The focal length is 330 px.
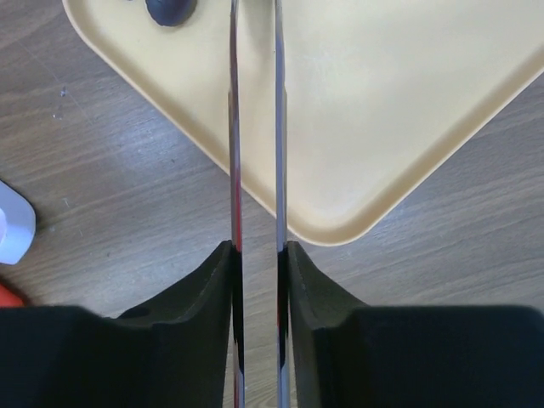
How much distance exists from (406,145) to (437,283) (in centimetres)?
10.5

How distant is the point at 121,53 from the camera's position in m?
0.18

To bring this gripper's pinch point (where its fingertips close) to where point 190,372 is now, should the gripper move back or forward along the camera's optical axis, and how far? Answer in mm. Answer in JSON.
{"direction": "back", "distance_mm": 81}

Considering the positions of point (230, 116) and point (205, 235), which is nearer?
point (230, 116)

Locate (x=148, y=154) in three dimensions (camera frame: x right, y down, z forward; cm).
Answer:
(-7.8, -3.2, 20.5)

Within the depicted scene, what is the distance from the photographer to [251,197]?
0.22 meters

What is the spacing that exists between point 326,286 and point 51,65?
0.653ft

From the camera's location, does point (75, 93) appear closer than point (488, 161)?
Yes

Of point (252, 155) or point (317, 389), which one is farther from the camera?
point (252, 155)

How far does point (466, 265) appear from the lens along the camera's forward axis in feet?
0.78

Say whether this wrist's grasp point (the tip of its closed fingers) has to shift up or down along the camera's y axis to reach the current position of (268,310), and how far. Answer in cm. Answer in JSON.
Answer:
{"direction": "down", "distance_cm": 5.6}

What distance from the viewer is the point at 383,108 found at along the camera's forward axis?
0.20 metres

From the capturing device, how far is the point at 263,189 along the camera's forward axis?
0.21m

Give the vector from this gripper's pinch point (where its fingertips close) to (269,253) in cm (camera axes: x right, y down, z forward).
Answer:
(0.2, 1.3, 7.9)

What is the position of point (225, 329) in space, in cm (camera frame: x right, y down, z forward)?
(-1.6, 4.1, 11.0)

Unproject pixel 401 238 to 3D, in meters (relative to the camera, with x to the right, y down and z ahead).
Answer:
(0.087, 0.022, 0.229)

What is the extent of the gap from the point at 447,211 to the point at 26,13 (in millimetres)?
278

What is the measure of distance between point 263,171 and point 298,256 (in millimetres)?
97

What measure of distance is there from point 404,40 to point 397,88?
27 mm

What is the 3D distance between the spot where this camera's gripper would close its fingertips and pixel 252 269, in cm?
8.5

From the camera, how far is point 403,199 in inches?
8.69

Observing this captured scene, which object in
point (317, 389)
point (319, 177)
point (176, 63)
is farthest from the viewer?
point (319, 177)

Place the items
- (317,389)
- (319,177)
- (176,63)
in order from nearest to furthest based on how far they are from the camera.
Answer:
(317,389), (176,63), (319,177)

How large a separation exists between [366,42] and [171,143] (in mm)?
129

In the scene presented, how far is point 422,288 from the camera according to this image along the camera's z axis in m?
0.24

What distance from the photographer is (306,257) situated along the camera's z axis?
121mm

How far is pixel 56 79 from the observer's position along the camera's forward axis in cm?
19.0
